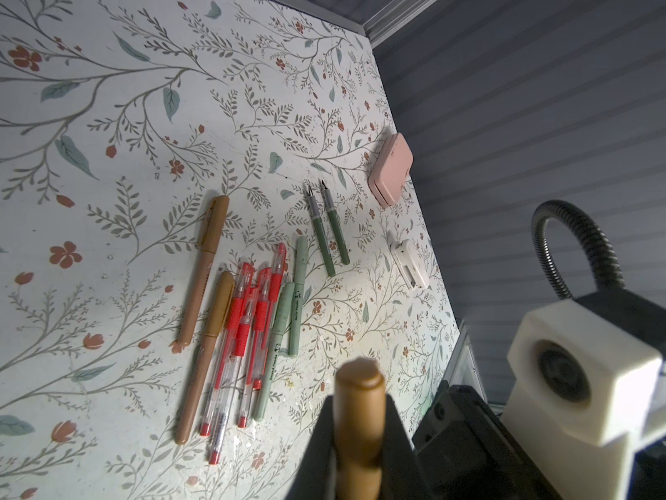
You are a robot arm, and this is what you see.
### What's the camera's distance to the pink case located at 391,173 (inches)? Roughly is fine.
Approx. 20 in.

### Guess how far the surface at 256,362 is from the lens. [inches] Roughly is fine.
Approx. 12 in.

### farther from camera: the surface at 75,340 than the surface at 342,83?
Nope.

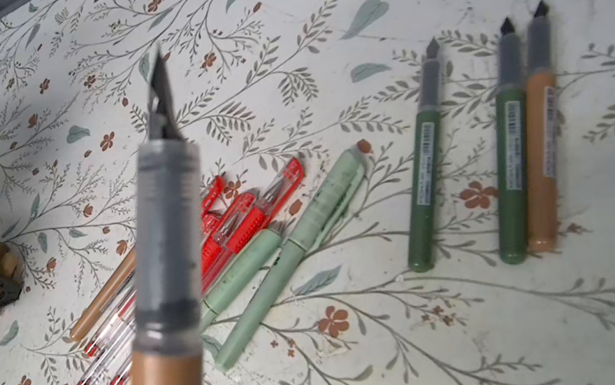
### What's the camera's distance to the uncapped golden-brown pen located at 166,384 (inches)? Roughly is fine.
Approx. 3 in.

### Guess how far the surface at 186,320 is from the lens. [inches] Roughly is fine.
Approx. 3 in.

### farther from camera: the surface at 325,169 than the surface at 184,230?
Yep.

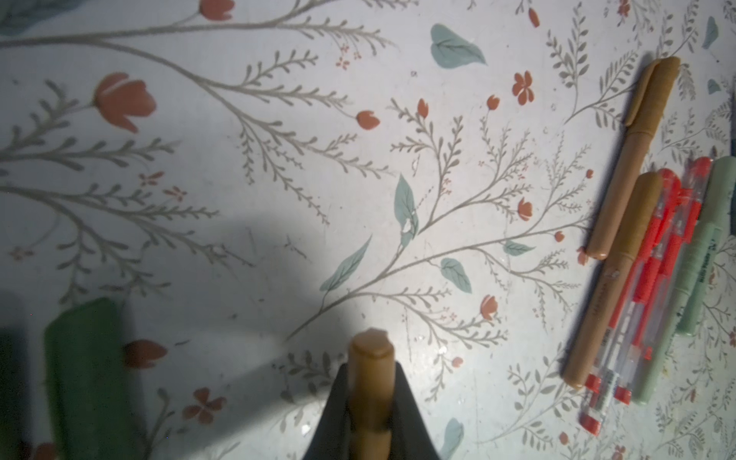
### What's the camera's distance to the surface at 372,240 (inches)? Roughly is fine.
Approx. 4 in.

### Guess how far the mat located at 358,159 is from the lens. [inches] Roughly is fine.
Approx. 4 in.

### farther from camera: the surface at 548,283 than the brown cap located at 370,350?
Yep.

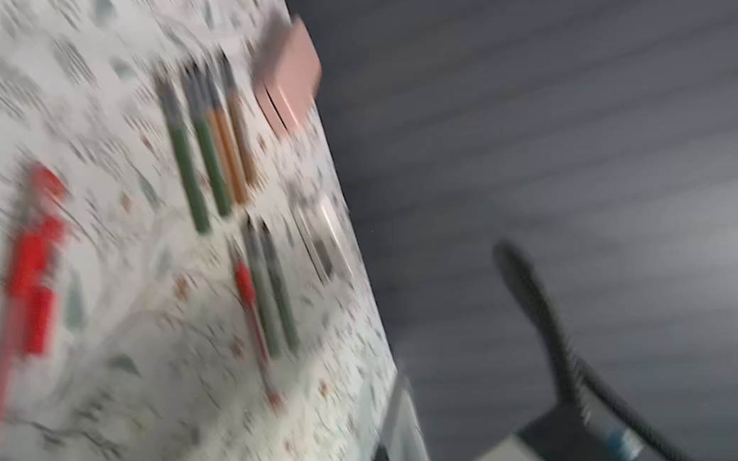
### What's the camera's distance to the surface at 202,269 (inches)? Roughly is fine.
Approx. 13 in.

### Guess how far the surface at 359,442 is from the lens. [inches] Roughly is fine.
Approx. 22 in.

### farther from camera: the surface at 273,154 than the surface at 667,207?
Nope.

